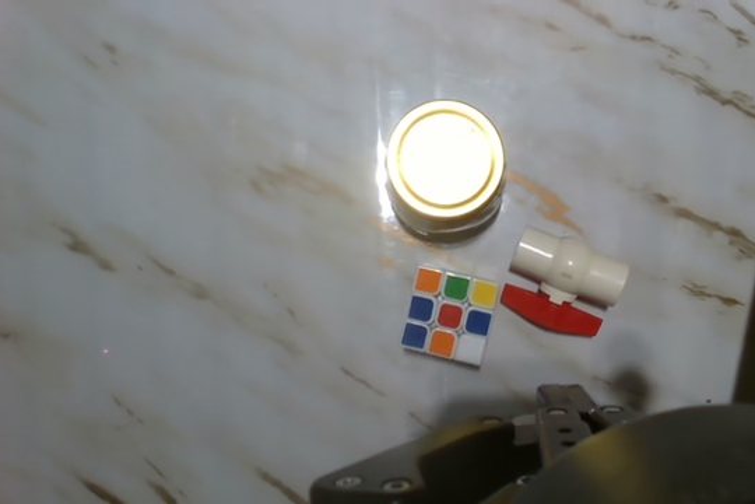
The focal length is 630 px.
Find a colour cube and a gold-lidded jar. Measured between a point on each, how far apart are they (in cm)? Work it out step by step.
Colour cube: pixel (452, 301), depth ≈ 40.5 cm
Gold-lidded jar: pixel (446, 161), depth ≈ 37.5 cm
Offset in the image plane ≈ 8.5 cm
Depth offset = 40.5 - 37.5 = 3.0 cm
Total distance = √(offset in the image plane² + depth offset²) = √(8.5² + 3.0²) = 9.0 cm
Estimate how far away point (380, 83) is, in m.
0.462
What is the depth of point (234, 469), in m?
0.453
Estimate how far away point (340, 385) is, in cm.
45.6
